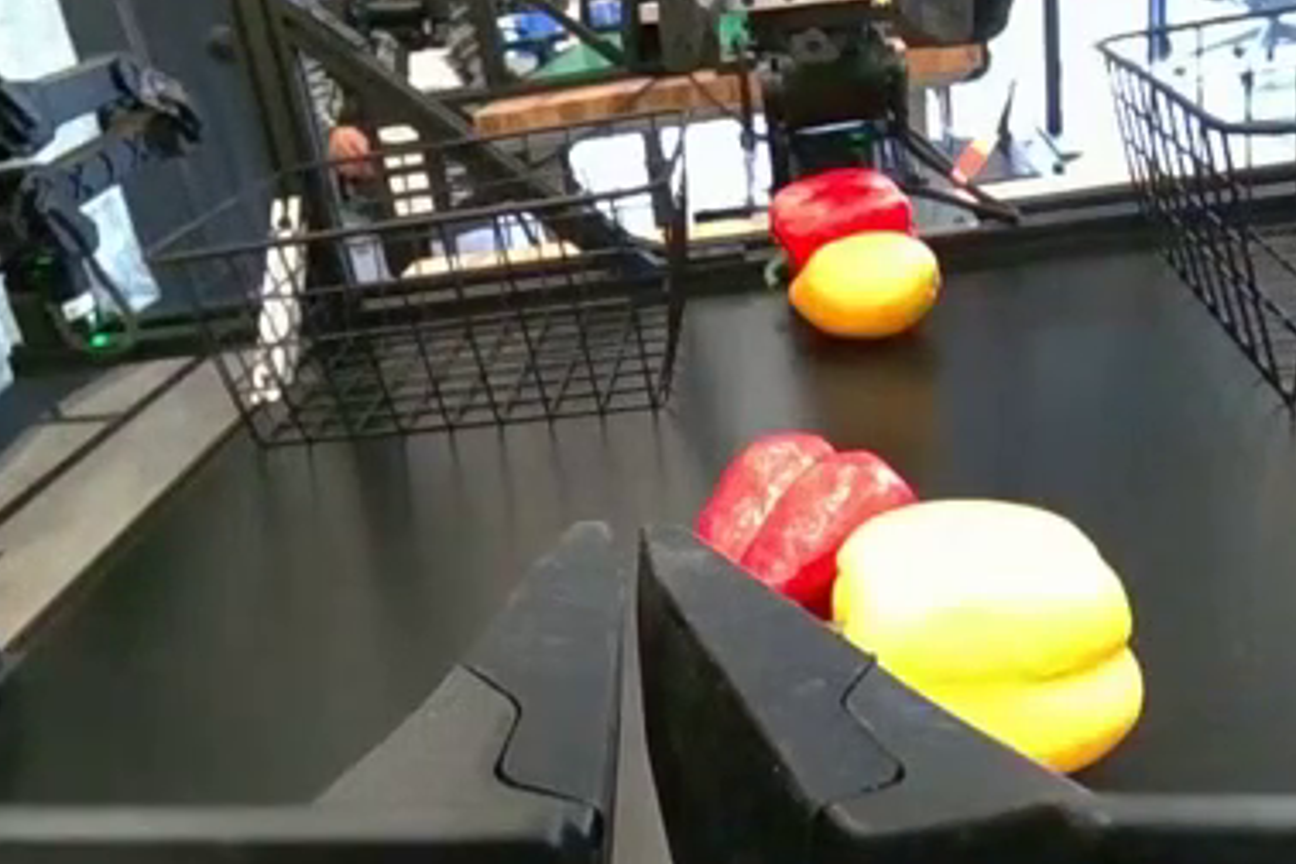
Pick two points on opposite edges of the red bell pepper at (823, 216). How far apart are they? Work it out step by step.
Actual size ~ 7.5 cm
Opposite edges: (772, 233), (899, 191)
Size in pixels = sqrt((899 - 772)**2 + (233 - 191)**2) = 134 px
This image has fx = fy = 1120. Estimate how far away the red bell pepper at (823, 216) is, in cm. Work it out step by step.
Depth = focal length * actual size / size in pixels = 1120 * 7.5 / 134 = 62.7 cm
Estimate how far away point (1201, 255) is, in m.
0.63
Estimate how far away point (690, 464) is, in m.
0.51
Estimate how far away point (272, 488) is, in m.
0.56
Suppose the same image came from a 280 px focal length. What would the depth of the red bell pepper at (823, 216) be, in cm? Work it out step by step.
Depth = focal length * actual size / size in pixels = 280 * 7.5 / 134 = 15.7 cm
